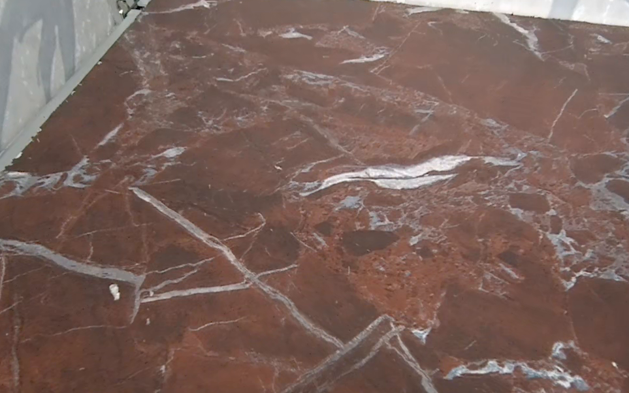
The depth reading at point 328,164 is twenty-five centimetres.
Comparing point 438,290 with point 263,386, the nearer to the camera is point 263,386.
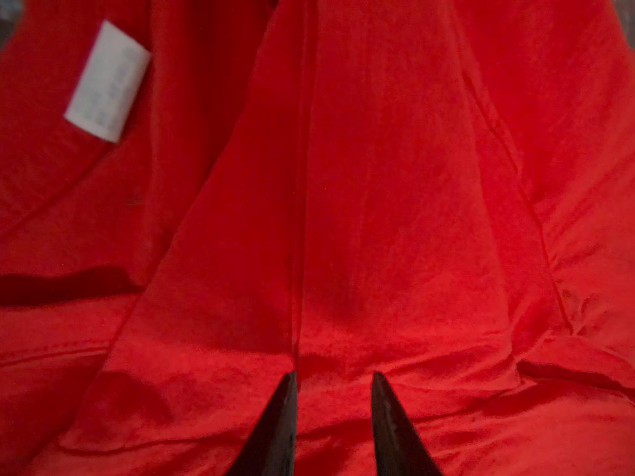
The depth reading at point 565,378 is sixteen centimetres.
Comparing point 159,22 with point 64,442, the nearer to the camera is point 159,22.
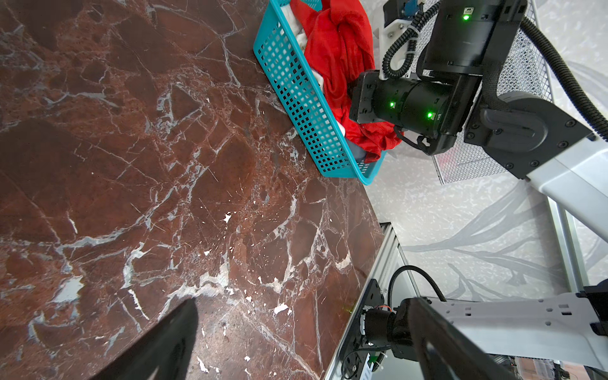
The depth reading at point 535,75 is thirty-seven centimetres.
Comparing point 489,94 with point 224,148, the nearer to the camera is point 489,94.
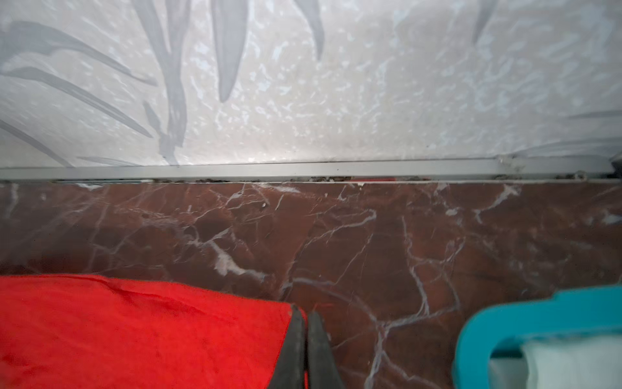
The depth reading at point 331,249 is twenty-five centimetres.
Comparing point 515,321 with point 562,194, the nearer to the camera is point 515,321.
